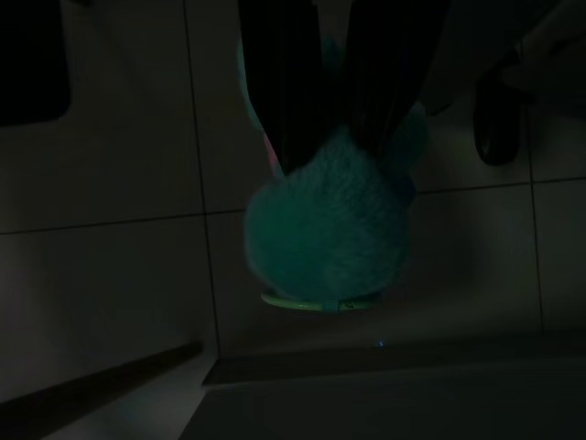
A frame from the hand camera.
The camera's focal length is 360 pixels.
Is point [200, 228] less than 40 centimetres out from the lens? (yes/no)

no

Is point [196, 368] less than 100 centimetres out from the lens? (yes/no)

yes

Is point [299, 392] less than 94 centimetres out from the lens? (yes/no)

yes

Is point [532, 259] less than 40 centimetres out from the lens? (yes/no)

no

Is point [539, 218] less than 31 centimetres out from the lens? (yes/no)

no

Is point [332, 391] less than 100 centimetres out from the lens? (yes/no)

yes

